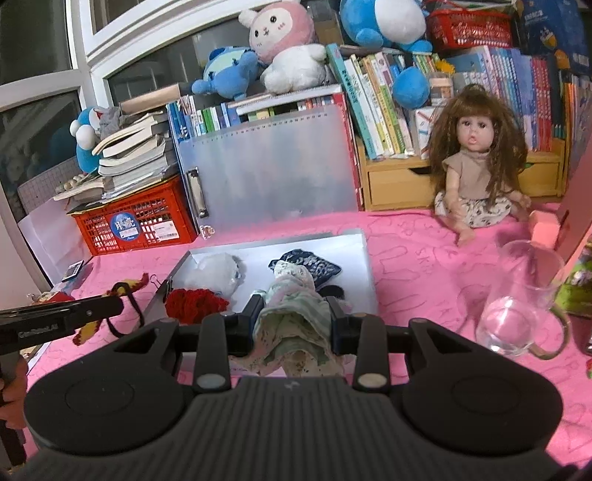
depth reading for the spot at (470, 168): 376 mm
nearer item, the spot at (121, 49) vs the spot at (388, 297): The spot at (388, 297)
nearer item, the spot at (505, 87) vs the spot at (512, 285): The spot at (512, 285)
distance from camera to the spot at (234, 94): 507 mm
the spot at (304, 72) camera depth: 458 mm
